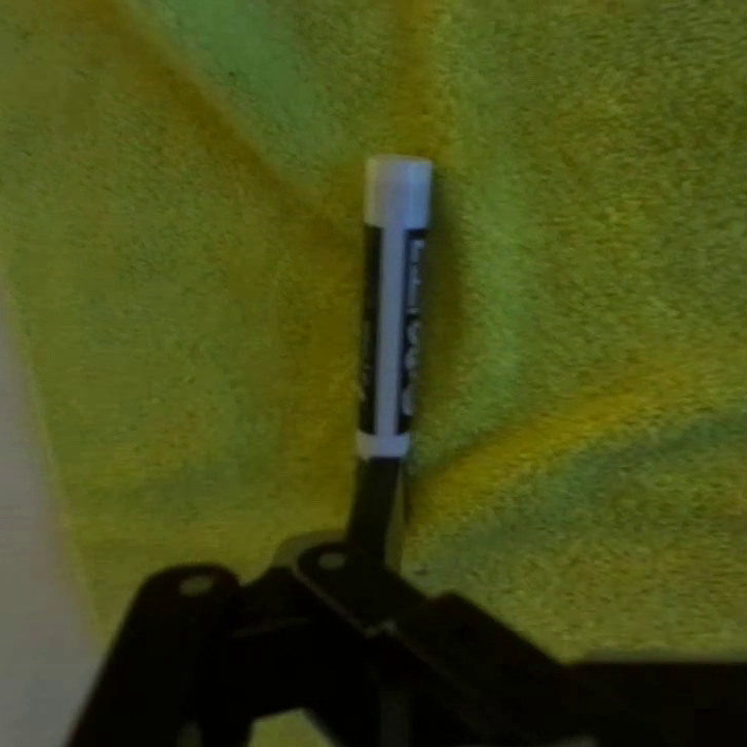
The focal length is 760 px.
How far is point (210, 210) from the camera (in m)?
0.254
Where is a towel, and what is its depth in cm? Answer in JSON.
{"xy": [685, 146], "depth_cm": 20.1}
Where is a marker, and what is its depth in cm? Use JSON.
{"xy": [399, 174], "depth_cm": 21.5}
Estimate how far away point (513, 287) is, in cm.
22.9
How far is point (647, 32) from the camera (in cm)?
19.5
